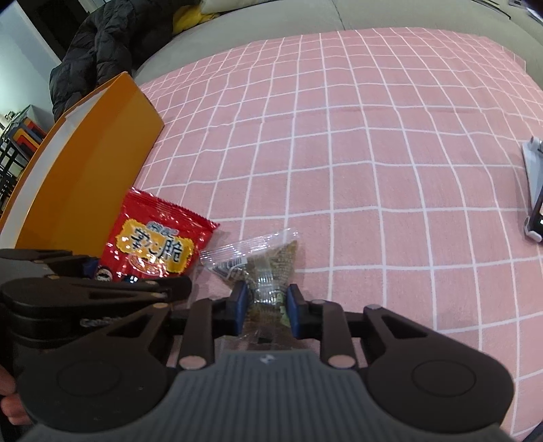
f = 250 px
How far is the spot at pixel (329, 291) from the spot at pixel (267, 302), in metres? Number only.
=> 0.057
Roughly how far is the spot at pixel (217, 253) from the spot at pixel (292, 215) in the actual scene, in metres? Number only.
=> 0.077
distance from camera to the spot at pixel (118, 54), in metres? Number only.
=> 0.523
depth of the spot at pixel (403, 312)
Report lengths in metres. Number only.
=> 0.147
